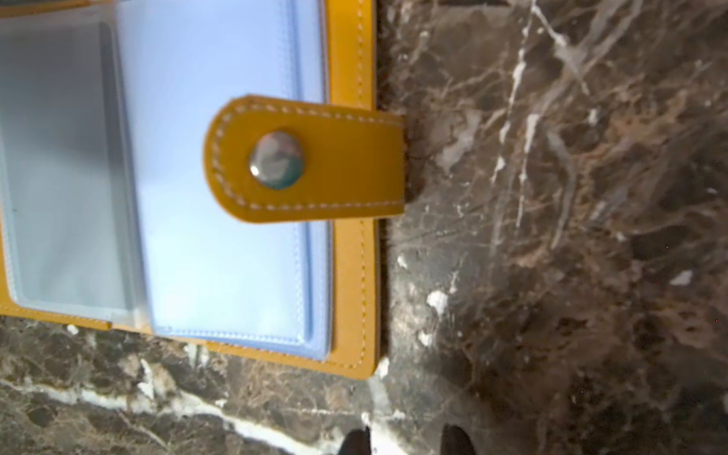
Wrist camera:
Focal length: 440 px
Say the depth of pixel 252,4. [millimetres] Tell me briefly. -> 116mm or so.
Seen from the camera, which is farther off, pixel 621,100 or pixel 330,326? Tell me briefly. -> I think pixel 330,326.
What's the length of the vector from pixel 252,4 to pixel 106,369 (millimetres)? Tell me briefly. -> 137mm
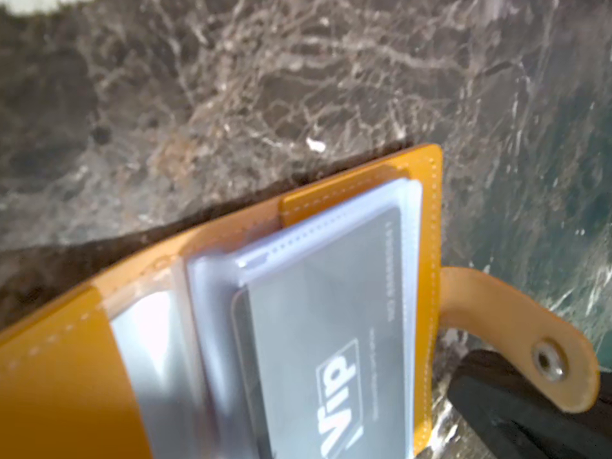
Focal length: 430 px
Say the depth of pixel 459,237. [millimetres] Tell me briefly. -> 160mm or so.
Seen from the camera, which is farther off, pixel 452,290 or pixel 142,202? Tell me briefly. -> I think pixel 452,290.
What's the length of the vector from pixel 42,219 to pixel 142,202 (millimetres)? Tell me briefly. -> 17mm
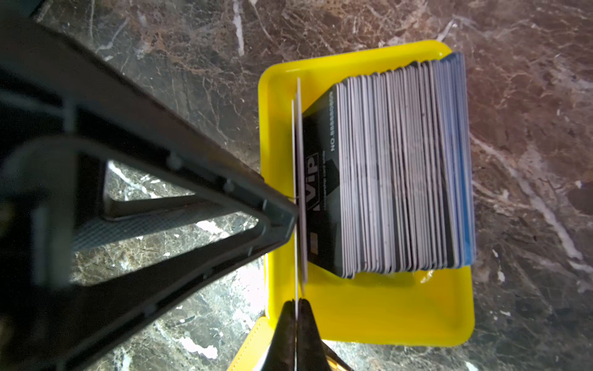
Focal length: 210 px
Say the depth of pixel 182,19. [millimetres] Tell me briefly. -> 171mm or so.
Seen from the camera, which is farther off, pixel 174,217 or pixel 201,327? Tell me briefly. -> I think pixel 201,327.
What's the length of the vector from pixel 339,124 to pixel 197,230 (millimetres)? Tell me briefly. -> 128mm
